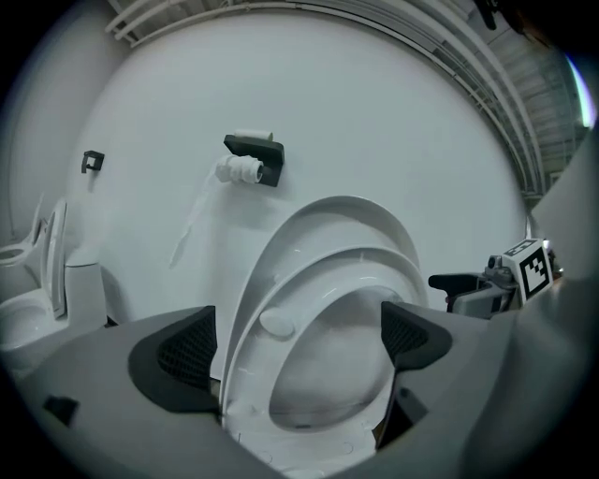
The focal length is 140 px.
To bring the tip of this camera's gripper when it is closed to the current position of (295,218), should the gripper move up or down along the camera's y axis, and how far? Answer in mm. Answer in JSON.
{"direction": "up", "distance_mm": 81}

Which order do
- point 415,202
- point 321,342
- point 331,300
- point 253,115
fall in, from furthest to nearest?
1. point 415,202
2. point 253,115
3. point 321,342
4. point 331,300

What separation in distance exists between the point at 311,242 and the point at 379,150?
484mm

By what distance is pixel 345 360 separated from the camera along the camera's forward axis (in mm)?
227

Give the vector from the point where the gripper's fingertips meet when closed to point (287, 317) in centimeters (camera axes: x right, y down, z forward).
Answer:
(-1.8, 4.0, 4.0)

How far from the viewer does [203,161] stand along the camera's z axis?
403mm

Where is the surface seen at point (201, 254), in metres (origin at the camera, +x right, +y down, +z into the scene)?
(-0.318, 0.058, 0.425)

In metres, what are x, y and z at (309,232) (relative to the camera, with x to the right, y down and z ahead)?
(0.022, -0.007, 0.237)

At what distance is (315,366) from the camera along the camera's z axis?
0.22 meters

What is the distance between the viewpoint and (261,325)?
14.8 centimetres

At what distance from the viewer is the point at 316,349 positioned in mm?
223

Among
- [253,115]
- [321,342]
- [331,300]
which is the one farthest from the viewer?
[253,115]

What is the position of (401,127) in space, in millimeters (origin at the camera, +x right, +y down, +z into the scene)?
(452, -472, 436)

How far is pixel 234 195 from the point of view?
41.8 centimetres

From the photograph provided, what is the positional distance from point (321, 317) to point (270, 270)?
12.7 cm

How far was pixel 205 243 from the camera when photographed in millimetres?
423

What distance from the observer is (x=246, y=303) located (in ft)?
0.59

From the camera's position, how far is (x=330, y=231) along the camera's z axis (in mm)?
245

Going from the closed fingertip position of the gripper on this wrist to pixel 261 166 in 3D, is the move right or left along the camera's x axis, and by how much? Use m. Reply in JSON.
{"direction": "left", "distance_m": 0.097}

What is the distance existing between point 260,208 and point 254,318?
0.34m

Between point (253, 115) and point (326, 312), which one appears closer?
point (326, 312)

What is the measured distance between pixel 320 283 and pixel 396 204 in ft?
1.58

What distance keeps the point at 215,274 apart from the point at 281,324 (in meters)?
0.38

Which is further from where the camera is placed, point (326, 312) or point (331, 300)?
point (326, 312)

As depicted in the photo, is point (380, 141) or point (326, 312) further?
point (380, 141)

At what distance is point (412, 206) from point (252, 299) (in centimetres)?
62.5

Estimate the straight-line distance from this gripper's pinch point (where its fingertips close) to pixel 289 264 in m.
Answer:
0.12
